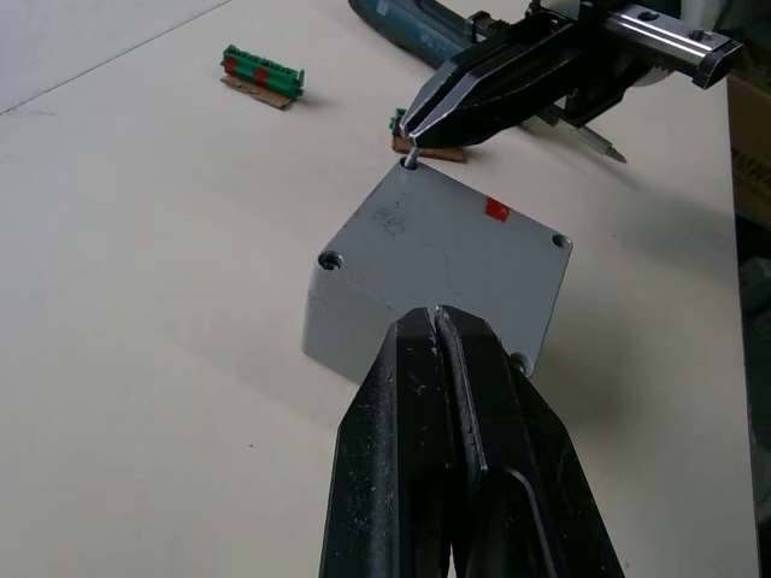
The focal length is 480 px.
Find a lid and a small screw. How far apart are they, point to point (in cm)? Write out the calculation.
Lid: pixel (447, 241), depth: about 16.8 cm
Small screw: pixel (413, 154), depth: about 18.4 cm
Difference across the image: about 3.7 cm
Depth difference = 18.4 - 16.8 = 1.6 cm
Total distance = sqrt(difference across the image^2 + depth difference^2) = sqrt(3.7^2 + 1.6^2) = 4.0 cm
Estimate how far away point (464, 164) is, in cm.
29.1
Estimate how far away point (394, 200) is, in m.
0.17
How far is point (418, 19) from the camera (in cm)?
32.2
